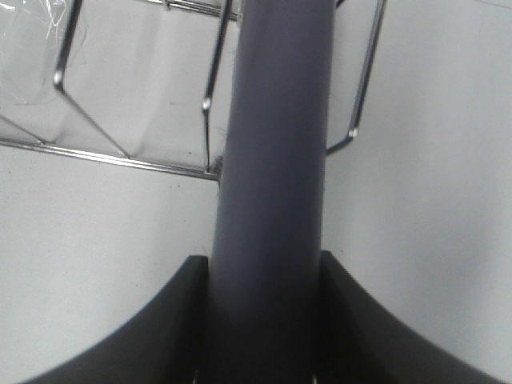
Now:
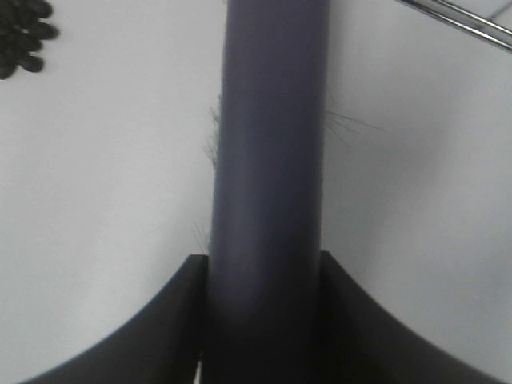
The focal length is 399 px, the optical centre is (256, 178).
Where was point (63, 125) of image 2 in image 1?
out of view
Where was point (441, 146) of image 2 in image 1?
out of view
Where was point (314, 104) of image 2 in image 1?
moved
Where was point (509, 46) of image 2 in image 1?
out of view
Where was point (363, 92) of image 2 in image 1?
out of view
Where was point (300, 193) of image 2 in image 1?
moved
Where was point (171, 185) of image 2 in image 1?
out of view
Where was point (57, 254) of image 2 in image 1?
out of view
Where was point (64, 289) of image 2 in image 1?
out of view
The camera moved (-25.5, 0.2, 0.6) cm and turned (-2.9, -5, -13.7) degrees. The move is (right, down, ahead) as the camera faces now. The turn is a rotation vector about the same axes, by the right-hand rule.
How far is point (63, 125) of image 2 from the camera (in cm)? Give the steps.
In image 1: out of view, so can't triangulate
Depth: about 17.1 cm
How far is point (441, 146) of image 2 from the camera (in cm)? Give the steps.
In image 1: out of view, so can't triangulate
Depth: about 18.1 cm
